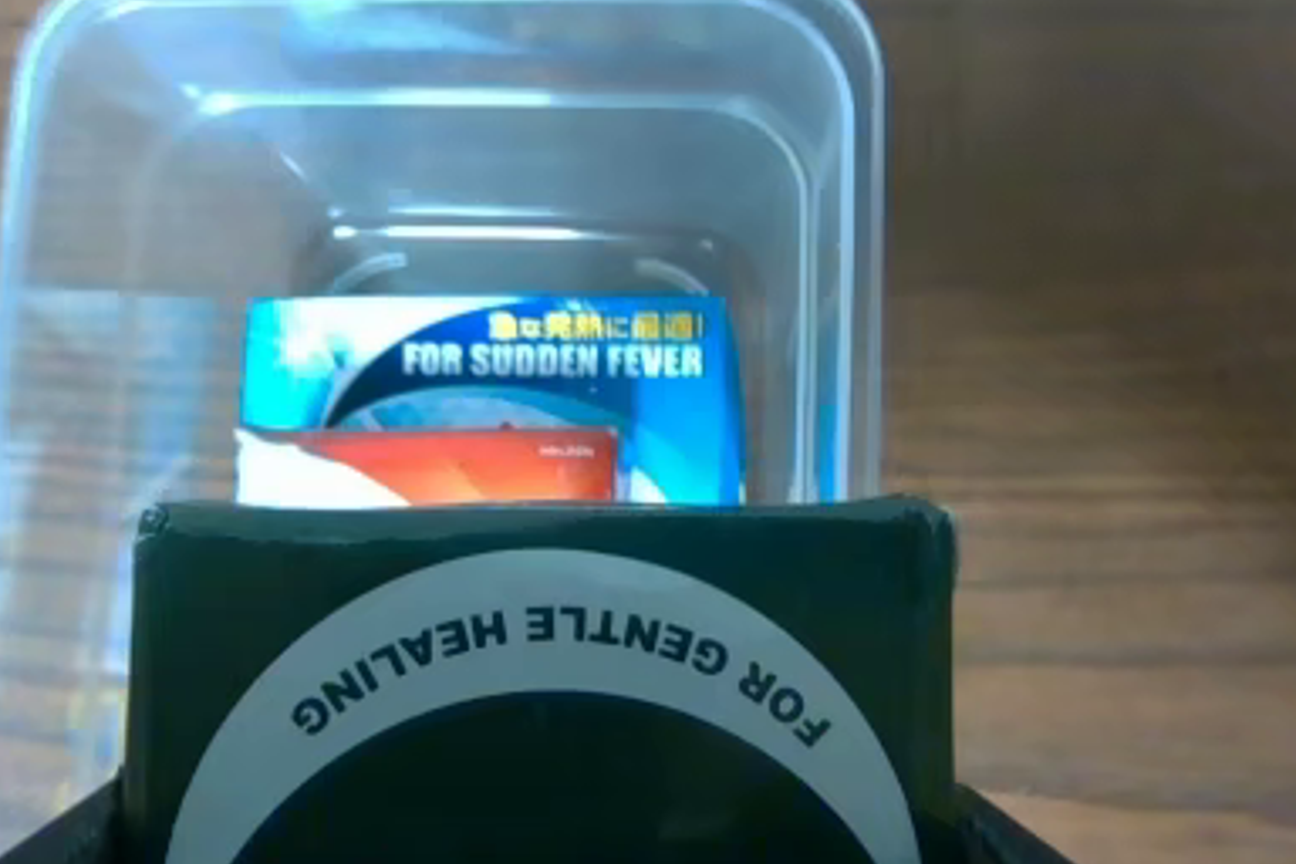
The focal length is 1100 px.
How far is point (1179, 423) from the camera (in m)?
0.237
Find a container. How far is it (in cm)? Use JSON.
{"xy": [352, 119], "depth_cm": 20.0}
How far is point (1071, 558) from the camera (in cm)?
23.7
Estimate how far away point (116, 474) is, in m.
0.190
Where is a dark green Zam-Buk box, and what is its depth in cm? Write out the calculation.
Location: (538, 774)
Edges: (127, 796), (951, 788)
Size in pixels = √((951 - 127)² + (796 - 788)²) = 824 px
Real size ≈ 6.0 cm
Depth = focal length · real size / size in pixels = 1100 · 6.0 / 824 = 8.0 cm
